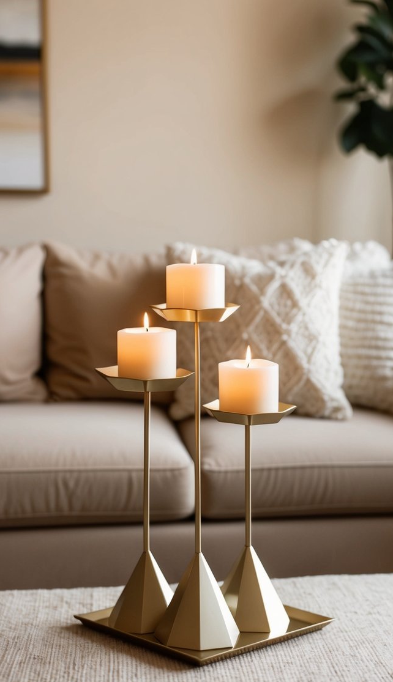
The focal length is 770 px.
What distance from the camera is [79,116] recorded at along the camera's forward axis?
2785 mm

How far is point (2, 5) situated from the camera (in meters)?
2.67

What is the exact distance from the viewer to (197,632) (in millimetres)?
1046

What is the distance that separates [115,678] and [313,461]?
0.99 metres

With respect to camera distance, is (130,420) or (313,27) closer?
(130,420)

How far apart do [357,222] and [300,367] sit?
1.17 meters

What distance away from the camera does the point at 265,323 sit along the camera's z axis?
2113 mm

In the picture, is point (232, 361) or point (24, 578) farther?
point (24, 578)

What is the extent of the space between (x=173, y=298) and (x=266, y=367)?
0.16 meters

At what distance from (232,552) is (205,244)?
138 cm

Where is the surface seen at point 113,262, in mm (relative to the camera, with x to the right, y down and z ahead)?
(-264, -250, 2450)

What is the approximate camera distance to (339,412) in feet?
6.95

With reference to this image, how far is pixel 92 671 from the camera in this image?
3.34 ft

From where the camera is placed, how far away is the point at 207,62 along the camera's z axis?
2854mm

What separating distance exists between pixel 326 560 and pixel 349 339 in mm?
649

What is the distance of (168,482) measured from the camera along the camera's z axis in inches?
71.9

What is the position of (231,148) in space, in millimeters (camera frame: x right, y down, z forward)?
(134, -731, 2909)

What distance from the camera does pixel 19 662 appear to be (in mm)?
1047

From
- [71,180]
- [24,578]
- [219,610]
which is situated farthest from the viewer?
[71,180]

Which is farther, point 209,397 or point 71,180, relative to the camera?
point 71,180

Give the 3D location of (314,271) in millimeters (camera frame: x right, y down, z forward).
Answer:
(330, -194, 2150)

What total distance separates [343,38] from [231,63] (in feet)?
1.53

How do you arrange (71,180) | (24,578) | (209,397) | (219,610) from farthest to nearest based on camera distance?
(71,180), (209,397), (24,578), (219,610)
